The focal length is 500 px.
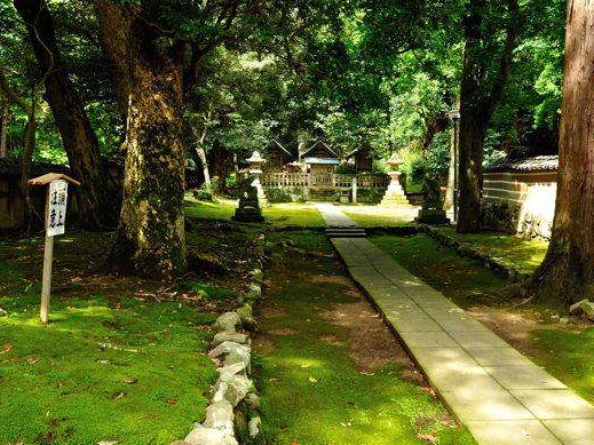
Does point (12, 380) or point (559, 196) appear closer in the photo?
point (12, 380)

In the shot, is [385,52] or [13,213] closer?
[385,52]

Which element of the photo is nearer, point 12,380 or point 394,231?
point 12,380

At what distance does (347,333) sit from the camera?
7156mm

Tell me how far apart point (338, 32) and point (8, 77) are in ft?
37.6

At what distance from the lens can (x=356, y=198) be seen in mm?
34783

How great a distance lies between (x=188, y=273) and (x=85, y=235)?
4.33 meters

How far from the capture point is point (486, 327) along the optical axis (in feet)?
22.8

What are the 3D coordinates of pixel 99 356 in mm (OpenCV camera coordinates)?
(-1667, 1132, 4534)

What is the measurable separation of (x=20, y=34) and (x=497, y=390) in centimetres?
1401

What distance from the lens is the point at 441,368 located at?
5396 millimetres

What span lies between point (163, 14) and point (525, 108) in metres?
24.9

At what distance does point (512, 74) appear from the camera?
1600 cm

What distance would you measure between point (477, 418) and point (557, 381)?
52.9 inches

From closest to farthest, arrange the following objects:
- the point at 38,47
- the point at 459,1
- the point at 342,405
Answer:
the point at 342,405 → the point at 459,1 → the point at 38,47

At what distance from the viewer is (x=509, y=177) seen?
53.5 feet

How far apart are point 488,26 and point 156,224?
9932mm

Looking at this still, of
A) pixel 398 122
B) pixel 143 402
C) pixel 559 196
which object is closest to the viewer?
pixel 143 402

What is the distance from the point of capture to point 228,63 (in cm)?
2205

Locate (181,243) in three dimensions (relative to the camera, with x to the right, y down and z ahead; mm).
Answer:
(-1847, 314, 8473)

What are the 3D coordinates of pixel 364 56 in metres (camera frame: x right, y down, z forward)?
(1.40, -3.36, 9.92)

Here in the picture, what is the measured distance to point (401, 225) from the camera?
1978 cm

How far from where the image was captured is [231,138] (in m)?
33.8
